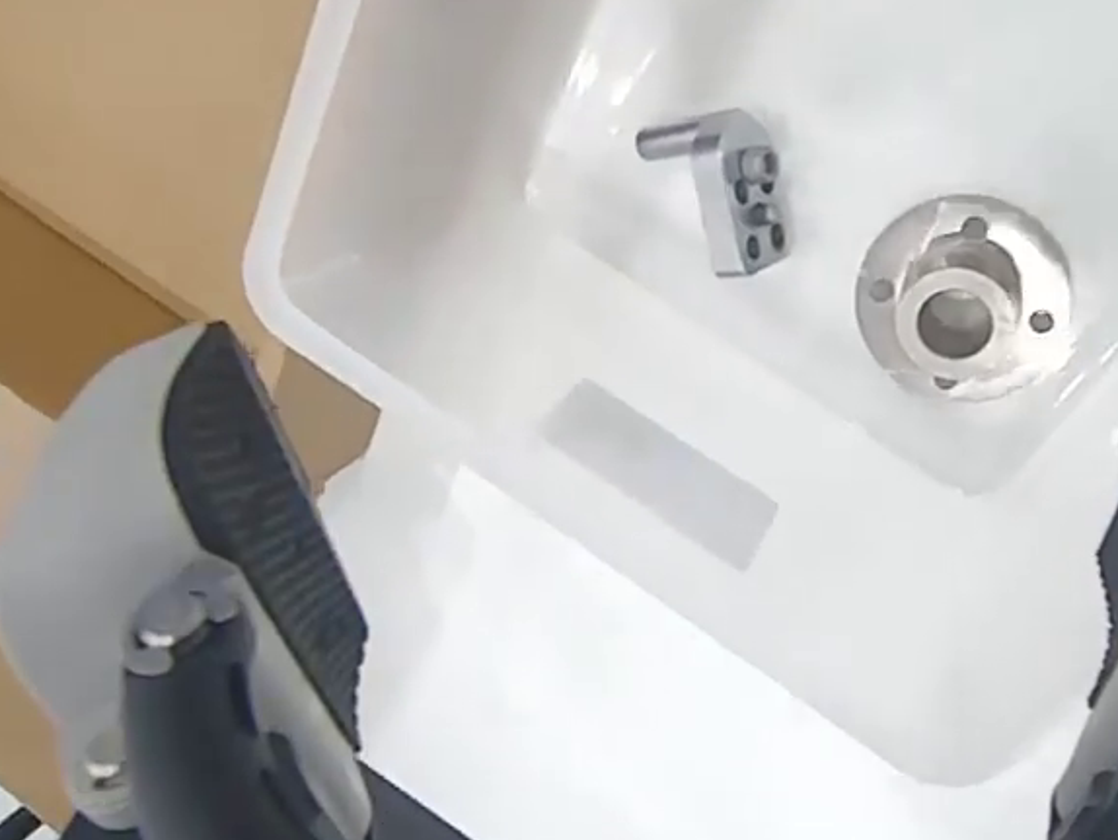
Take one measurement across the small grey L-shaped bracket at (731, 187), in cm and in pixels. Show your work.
Physical size: about 4.6 cm
Edges: (688, 119), (779, 262)
Apparent size = sqrt((779 - 688)^2 + (262 - 119)^2) = 169 px
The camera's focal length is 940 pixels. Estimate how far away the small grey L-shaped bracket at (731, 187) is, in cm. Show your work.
Distance = focal length * physical size / apparent size = 940 * 4.6 / 169 = 25.6 cm
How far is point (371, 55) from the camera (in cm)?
20.6
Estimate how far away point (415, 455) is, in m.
0.348
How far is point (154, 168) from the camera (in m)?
0.331
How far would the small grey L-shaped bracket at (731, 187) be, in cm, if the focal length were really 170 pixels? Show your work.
Distance = focal length * physical size / apparent size = 170 * 4.6 / 169 = 4.6 cm
